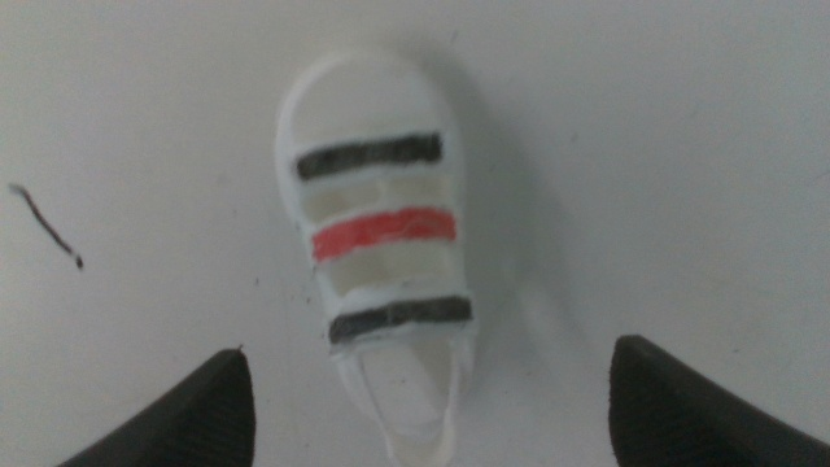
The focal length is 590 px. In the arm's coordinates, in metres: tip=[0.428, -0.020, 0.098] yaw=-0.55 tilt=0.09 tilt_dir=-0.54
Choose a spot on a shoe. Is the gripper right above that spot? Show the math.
Shoe: pixel (383, 280)
Spot straight below the gripper: (416, 272)
Error right in the picture ≈ -0.009 m
Error up in the picture ≈ -0.002 m
Picture right, in the arm's axes = (cos(yaw), sin(yaw)) = (cos(-0.55), sin(-0.55)) = (0.853, -0.523)
Picture up, in the arm's axes = (-sin(yaw), cos(yaw)) = (0.523, 0.853)
Move = error right × picture right + error up × picture up = -0.009 × (0.853, -0.523) + (-0.002) × (0.523, 0.853) = (-0.009, 0.003) m
Target = tip + move = (0.428, -0.020) + (-0.009, 0.003) = (0.419, -0.017) m
Length of the move = √((-0.009)² + 0.003²) = 0.009 m
Lined up (within 0.02 m)? 0.009 < 0.02, so yes
